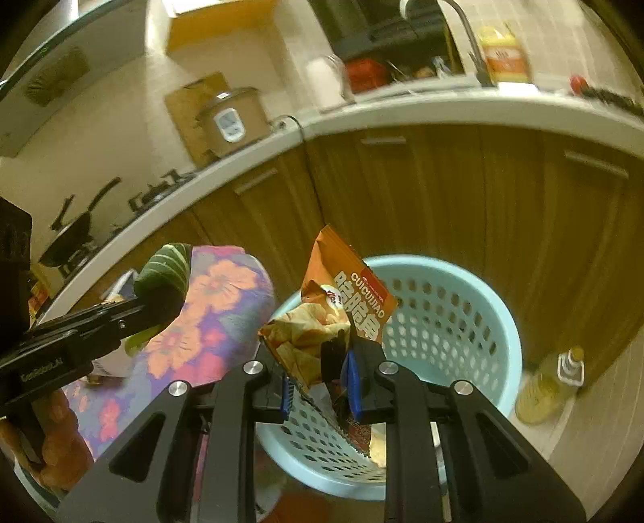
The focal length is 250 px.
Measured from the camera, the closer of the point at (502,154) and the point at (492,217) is the point at (502,154).
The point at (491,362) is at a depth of 19.0cm.
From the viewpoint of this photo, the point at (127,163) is 81.5cm away.
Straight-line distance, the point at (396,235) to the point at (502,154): 44.3cm.
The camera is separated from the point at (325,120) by 63.4cm.
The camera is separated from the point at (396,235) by 75.1cm.
